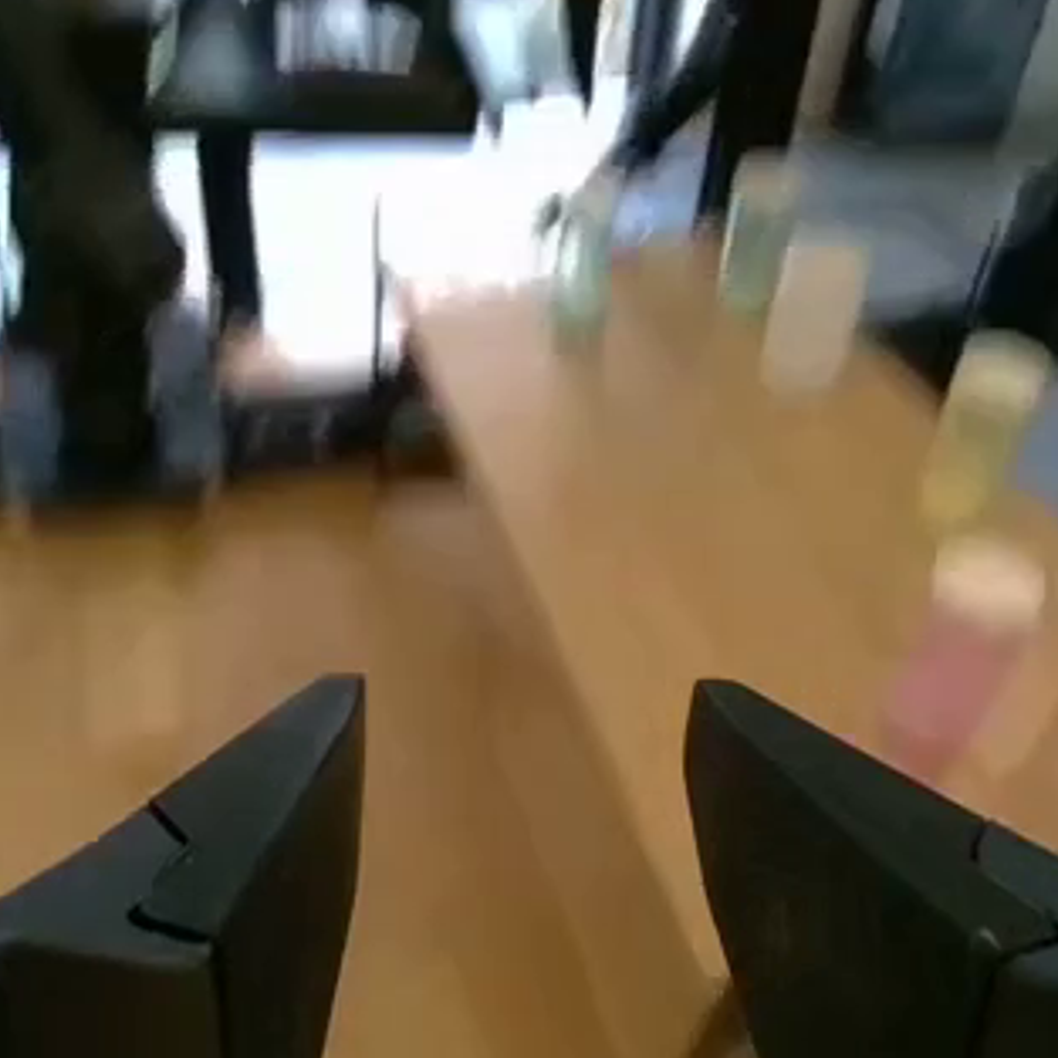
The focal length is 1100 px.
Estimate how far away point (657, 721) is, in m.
0.320
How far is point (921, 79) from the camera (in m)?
3.362
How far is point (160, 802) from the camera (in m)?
0.076
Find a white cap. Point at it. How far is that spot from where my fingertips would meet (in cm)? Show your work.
Where the fingertips would meet: pixel (534, 732), depth ≈ 11.0 cm
White cap: pixel (988, 579), depth ≈ 27.8 cm
Ahead = object depth - fingertip depth = 27.8 - 11.0 = 16.8 cm
Right of the fingertips ≈ 13.2 cm
Down from the fingertips ≈ -0.9 cm
Distance = sqrt(ahead^2 + right^2 + down^2) = sqrt(16.8^2 + 13.2^2 + (-0.9)^2) = 21.4 cm
